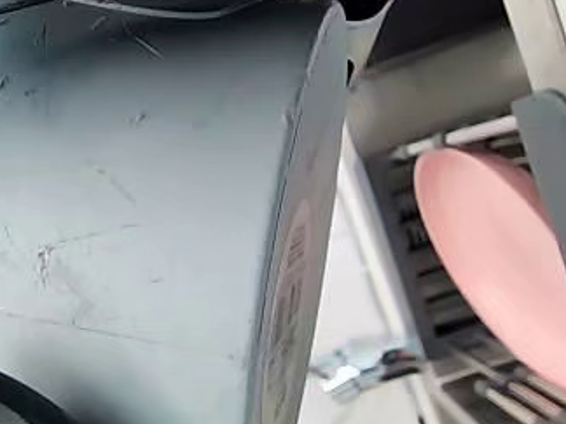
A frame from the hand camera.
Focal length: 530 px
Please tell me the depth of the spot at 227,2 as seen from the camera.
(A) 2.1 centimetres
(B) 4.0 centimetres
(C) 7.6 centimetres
(C) 7.6 centimetres

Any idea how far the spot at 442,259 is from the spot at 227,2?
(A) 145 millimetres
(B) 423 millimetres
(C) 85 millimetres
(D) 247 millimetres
(B) 423 millimetres

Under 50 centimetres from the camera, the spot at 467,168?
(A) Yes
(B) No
(A) Yes

